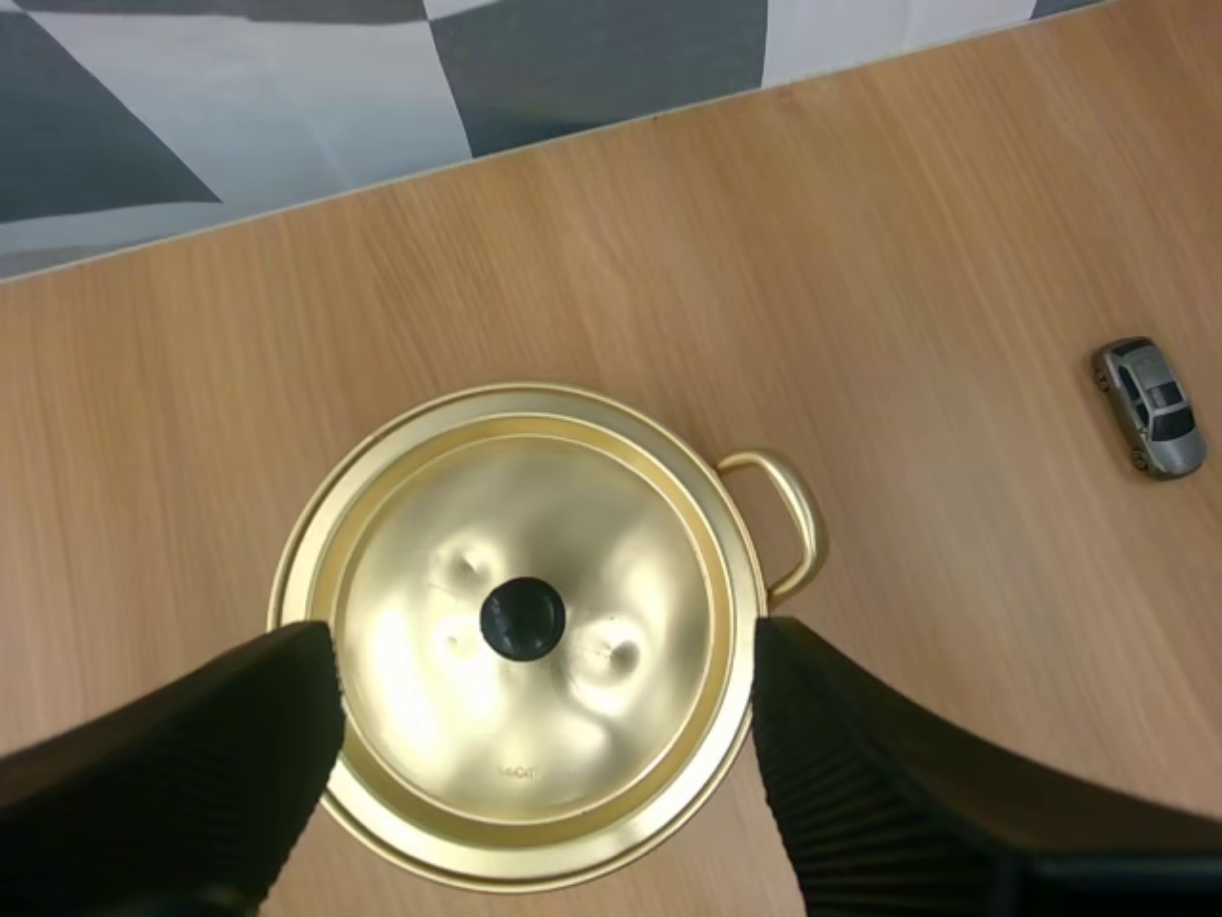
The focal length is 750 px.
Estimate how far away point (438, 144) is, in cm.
37.3
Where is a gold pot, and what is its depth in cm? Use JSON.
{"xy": [527, 568], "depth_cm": 27.1}
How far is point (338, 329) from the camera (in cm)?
35.8
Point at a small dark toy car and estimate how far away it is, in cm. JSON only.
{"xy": [1135, 373], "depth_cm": 33.5}
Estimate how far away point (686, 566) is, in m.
0.271
